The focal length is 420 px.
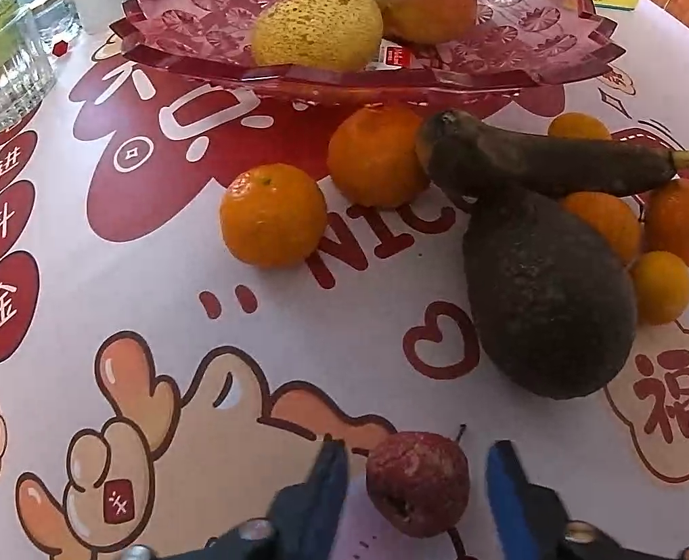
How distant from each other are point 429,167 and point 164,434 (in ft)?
0.424

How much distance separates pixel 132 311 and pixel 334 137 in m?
0.109

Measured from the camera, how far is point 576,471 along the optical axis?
0.123 m

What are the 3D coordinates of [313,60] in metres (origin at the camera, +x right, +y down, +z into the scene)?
(-0.018, -0.107, 0.183)

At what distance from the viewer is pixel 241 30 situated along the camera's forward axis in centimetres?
23.8

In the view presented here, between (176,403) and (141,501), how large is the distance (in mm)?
39

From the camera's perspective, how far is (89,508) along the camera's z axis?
0.119m

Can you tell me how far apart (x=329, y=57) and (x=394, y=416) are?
165 millimetres

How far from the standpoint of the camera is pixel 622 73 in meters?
0.267

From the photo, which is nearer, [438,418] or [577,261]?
[577,261]

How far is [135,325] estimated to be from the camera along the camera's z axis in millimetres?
156

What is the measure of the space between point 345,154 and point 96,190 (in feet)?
0.459

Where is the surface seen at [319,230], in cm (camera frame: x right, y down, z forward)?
(-0.9, -1.8, 15.4)

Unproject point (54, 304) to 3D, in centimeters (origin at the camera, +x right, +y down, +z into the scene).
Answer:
(-13.8, 0.5, 16.2)

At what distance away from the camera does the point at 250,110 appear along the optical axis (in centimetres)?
21.9

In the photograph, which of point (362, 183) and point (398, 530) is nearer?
point (398, 530)

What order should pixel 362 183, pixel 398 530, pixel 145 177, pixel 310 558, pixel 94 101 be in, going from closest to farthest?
pixel 310 558
pixel 398 530
pixel 362 183
pixel 145 177
pixel 94 101

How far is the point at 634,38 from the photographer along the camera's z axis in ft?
1.052

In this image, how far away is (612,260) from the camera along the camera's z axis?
0.113 meters

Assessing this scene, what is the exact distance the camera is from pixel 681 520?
10.7 cm

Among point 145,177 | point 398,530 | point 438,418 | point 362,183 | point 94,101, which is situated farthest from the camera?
point 94,101

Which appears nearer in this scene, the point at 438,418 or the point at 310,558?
the point at 310,558

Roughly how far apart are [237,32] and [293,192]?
0.170m
